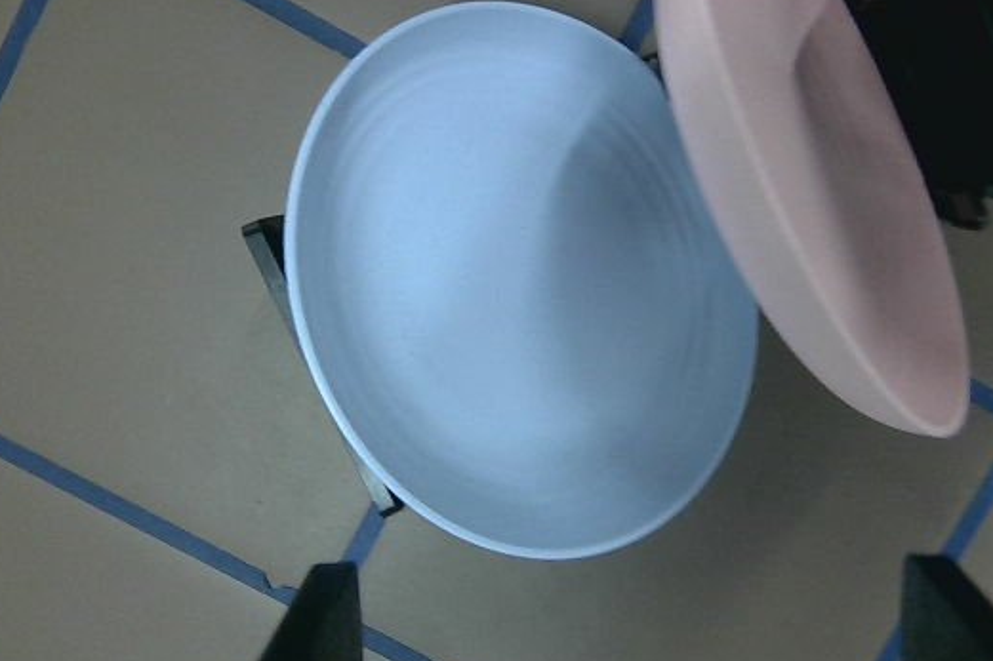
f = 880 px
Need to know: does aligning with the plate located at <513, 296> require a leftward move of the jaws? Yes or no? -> Yes.
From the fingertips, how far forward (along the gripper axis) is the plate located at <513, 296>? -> About 20.2 cm.
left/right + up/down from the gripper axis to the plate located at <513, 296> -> Left: 3.1 cm; up: 2.0 cm.
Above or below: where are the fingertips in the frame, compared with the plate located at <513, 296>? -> Below.
